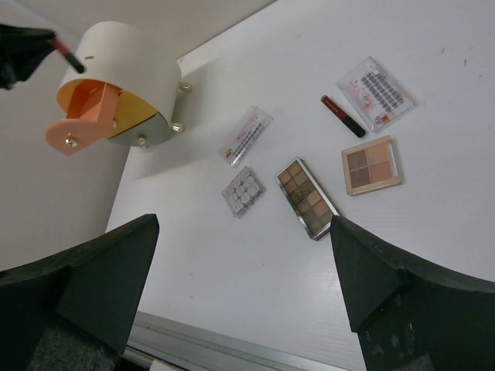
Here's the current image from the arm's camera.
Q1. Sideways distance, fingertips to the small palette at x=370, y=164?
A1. 15.8 centimeters right

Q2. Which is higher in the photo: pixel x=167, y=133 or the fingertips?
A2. pixel x=167, y=133

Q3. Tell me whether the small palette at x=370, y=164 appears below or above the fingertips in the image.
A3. above

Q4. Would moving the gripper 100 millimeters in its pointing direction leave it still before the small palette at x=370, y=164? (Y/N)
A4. Y

